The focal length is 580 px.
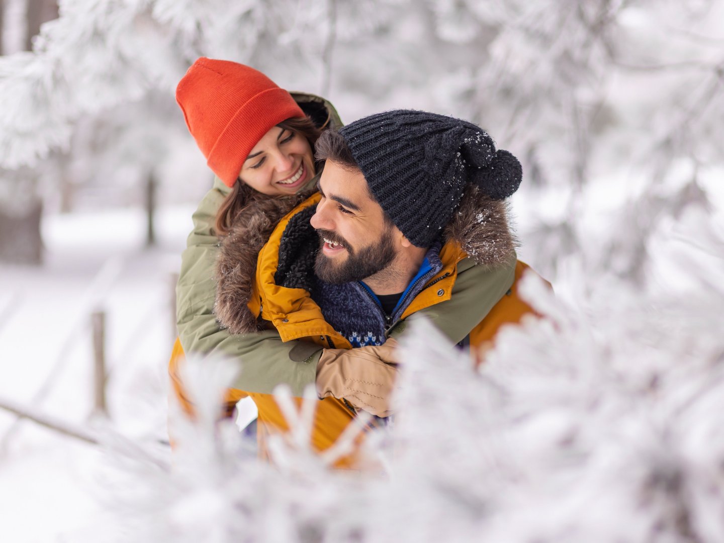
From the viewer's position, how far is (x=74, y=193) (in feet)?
69.2

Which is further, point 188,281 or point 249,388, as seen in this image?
point 188,281

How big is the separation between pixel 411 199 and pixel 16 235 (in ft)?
31.5

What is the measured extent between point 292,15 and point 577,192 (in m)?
1.50

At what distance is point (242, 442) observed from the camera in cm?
51

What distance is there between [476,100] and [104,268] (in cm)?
894

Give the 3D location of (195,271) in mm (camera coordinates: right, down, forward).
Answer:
(-491, 1, 1705)

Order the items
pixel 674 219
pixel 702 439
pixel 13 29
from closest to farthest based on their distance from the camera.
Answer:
pixel 702 439 < pixel 674 219 < pixel 13 29

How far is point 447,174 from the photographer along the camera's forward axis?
59.9 inches

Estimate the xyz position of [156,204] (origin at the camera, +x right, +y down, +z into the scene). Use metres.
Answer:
(-4.72, -1.53, 13.22)

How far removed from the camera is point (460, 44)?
35.5 ft

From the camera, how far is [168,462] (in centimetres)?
53

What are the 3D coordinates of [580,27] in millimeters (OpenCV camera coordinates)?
(933, -1043, 2465)

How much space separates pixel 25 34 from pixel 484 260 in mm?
7898

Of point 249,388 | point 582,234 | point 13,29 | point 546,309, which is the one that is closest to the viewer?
point 546,309

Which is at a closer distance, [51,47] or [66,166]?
[51,47]

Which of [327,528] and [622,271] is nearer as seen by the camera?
[327,528]

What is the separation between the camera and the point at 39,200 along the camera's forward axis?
349 inches

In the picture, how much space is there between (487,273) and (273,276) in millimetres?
578

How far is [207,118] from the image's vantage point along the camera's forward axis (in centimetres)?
190

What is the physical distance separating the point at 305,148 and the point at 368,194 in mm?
448

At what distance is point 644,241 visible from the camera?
2.82 meters

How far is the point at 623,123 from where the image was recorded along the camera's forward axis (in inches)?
474
